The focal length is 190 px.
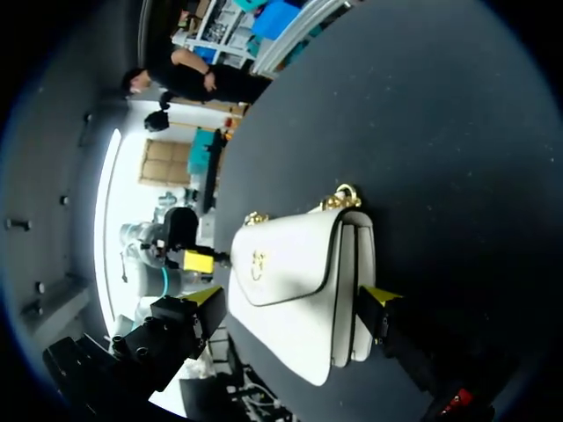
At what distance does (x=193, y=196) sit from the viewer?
54.39 inches

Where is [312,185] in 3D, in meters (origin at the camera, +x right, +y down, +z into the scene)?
(0.024, -0.037, 0.209)

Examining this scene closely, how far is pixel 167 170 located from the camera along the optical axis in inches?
100.24

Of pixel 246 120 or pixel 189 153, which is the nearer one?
pixel 246 120

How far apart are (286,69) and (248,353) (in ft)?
2.119

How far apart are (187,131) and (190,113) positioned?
41.0cm

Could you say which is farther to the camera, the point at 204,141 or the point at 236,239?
the point at 204,141

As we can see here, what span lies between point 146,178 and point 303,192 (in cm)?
328.7

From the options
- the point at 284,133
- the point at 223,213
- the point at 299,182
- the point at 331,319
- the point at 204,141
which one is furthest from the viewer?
the point at 204,141

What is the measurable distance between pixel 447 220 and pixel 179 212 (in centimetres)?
37.1

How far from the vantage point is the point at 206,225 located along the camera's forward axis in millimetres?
2671

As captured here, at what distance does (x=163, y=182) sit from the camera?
2.515 m

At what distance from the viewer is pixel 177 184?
264.7 cm

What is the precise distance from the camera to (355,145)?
0.518 ft

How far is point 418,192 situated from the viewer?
10.7 centimetres

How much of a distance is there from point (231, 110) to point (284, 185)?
346.2 centimetres

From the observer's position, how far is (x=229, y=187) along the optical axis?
557 millimetres

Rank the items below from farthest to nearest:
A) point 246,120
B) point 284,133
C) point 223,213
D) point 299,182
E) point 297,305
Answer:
point 223,213 → point 246,120 → point 284,133 → point 299,182 → point 297,305

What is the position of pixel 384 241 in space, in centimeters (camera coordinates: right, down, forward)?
(7.0, 1.7, 12.7)

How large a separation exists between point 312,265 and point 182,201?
4.748 ft

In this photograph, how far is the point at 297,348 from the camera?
0.116 meters

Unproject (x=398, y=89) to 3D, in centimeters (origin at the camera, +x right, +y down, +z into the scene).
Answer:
(9.4, -11.4, 11.5)

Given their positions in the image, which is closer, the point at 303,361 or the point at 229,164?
the point at 303,361
